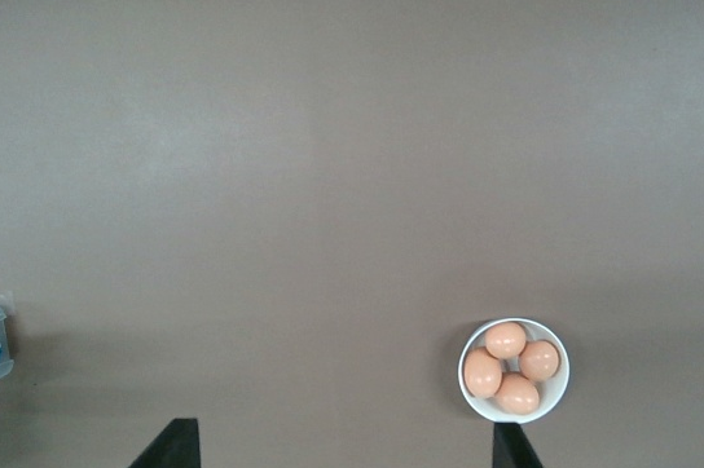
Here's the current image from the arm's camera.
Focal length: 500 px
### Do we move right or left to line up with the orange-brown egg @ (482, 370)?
right

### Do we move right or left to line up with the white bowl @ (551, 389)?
right

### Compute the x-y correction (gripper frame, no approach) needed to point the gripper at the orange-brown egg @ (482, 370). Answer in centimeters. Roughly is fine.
12 to the right / 11 down

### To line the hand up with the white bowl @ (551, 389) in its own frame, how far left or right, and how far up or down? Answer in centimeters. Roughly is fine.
20 to the right / 14 down

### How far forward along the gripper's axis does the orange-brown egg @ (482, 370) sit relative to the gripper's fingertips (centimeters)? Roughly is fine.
36

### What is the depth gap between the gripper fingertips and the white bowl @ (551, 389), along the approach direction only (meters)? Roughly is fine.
0.36

